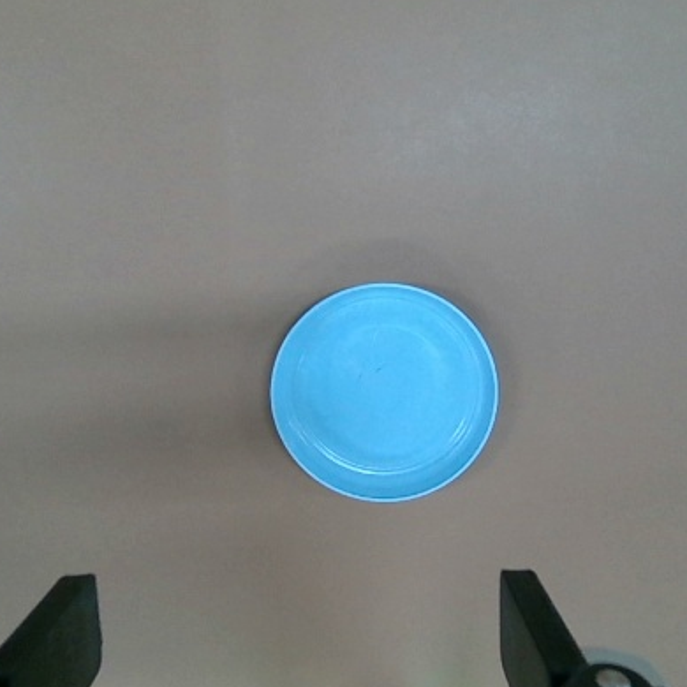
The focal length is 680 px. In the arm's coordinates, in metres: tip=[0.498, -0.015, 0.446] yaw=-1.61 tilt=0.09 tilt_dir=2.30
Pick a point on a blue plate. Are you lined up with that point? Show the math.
Blue plate: at (384, 372)
Spot straight below the gripper: (359, 313)
Gap right in the picture ≈ 0.022 m
Gap up in the picture ≈ -0.054 m
Picture right, in the arm's axes = (cos(yaw), sin(yaw)) = (cos(-1.61), sin(-1.61)) = (-0.039, -0.999)
Picture up, in the arm's axes = (-sin(yaw), cos(yaw)) = (0.999, -0.039)
Move = gap right × picture right + gap up × picture up = 0.022 × (-0.039, -0.999) + (-0.054) × (0.999, -0.039) = (-0.055, -0.020) m
Goal = tip + move = (0.498, -0.015) + (-0.055, -0.020) = (0.443, -0.035) m
Distance to move = √((-0.055)² + (-0.020)²) = 0.059 m
Lined up (within 0.02 m)? 0.059 ≥ 0.02, so no
